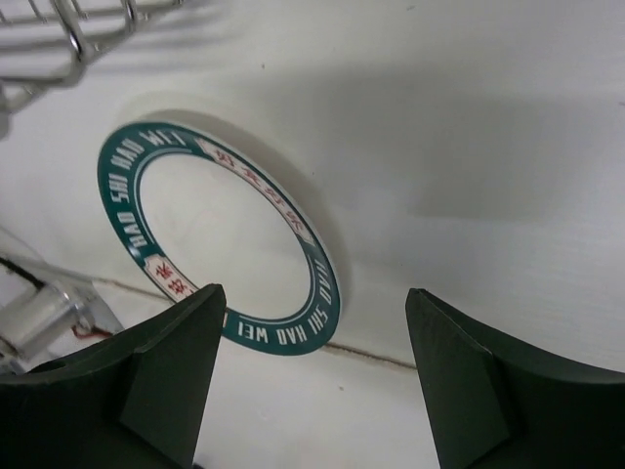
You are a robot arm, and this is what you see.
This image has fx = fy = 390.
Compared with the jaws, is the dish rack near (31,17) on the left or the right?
left

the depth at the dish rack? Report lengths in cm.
21

